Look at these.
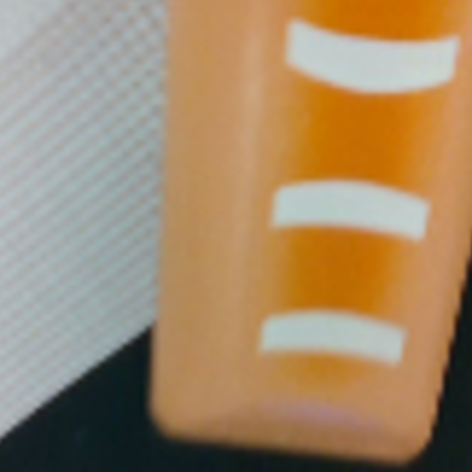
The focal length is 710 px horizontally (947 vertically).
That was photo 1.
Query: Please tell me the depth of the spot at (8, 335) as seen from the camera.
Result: 13.9 cm.
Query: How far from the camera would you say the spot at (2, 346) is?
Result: 14.0 cm.
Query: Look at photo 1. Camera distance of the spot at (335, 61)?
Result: 10.4 cm.
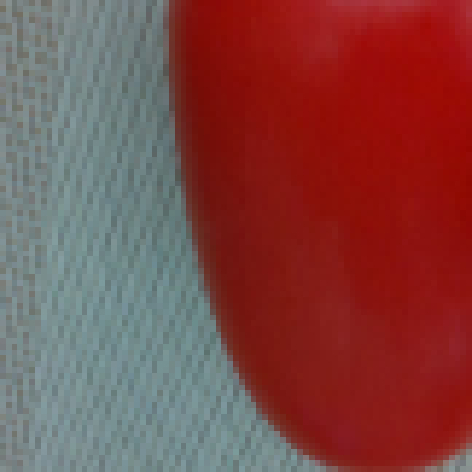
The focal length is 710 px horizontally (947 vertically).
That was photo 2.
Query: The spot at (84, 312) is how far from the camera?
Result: 14.1 cm.
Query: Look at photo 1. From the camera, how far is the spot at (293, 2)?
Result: 10.2 cm.
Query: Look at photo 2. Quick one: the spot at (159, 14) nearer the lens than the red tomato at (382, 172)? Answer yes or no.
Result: No.
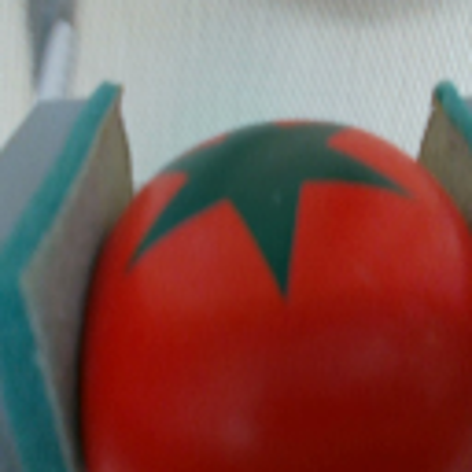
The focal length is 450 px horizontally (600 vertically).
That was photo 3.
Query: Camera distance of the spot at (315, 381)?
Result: 4.8 cm.
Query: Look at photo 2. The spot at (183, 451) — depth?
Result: 14.9 cm.
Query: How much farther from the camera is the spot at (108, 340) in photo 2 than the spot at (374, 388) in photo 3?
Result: 9.5 cm.
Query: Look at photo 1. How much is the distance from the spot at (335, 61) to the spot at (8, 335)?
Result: 7.7 cm.
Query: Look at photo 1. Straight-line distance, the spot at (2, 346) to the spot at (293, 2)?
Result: 7.9 cm.
